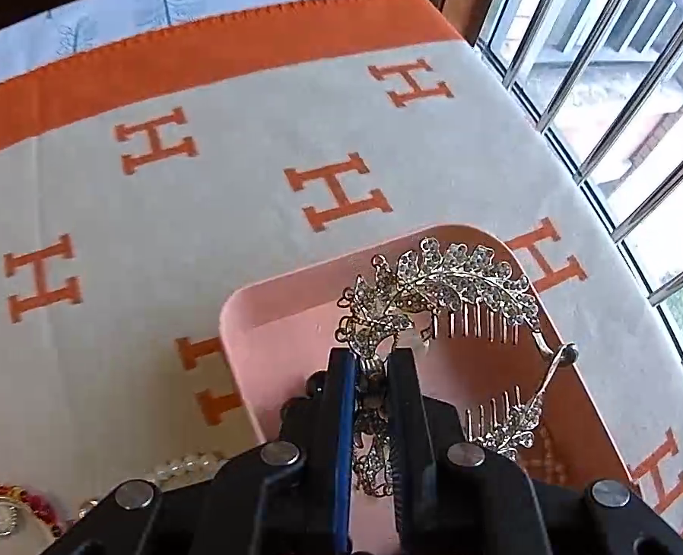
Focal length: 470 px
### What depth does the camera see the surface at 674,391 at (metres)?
0.222

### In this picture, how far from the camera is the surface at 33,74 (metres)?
0.277

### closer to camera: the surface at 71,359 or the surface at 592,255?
surface at 71,359

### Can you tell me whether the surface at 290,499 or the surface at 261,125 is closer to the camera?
surface at 290,499

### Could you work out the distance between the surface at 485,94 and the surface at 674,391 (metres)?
0.237

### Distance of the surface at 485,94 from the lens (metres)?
0.303

